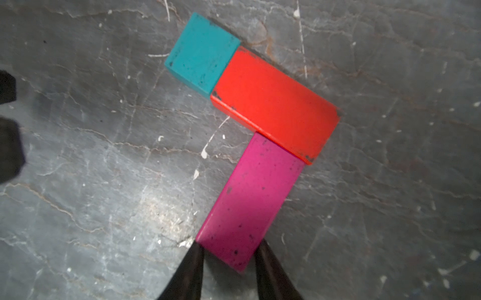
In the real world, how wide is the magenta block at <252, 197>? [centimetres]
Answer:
about 2.8 cm
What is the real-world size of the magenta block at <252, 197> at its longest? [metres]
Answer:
about 0.059 m
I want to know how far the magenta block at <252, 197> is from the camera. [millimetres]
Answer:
about 83 mm
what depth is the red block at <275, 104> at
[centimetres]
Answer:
about 8.1 cm
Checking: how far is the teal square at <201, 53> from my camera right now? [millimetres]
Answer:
about 85 mm
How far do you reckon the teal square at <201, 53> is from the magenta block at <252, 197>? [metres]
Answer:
about 0.072 m
